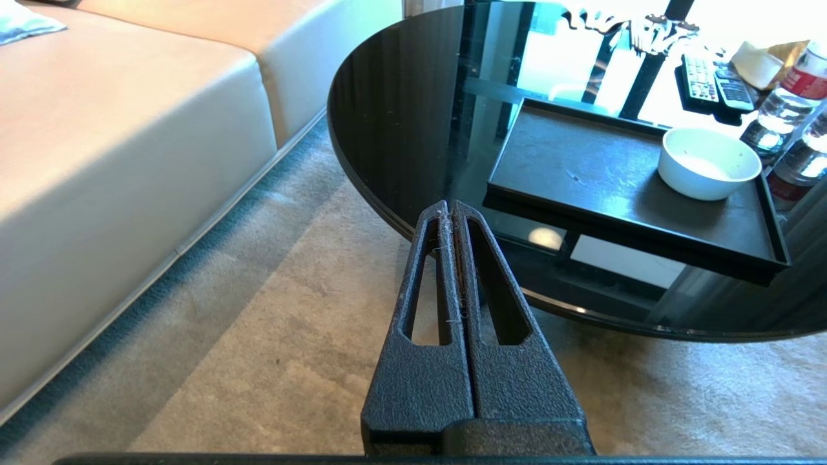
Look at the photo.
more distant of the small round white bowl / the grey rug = The grey rug
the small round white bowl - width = 12 cm
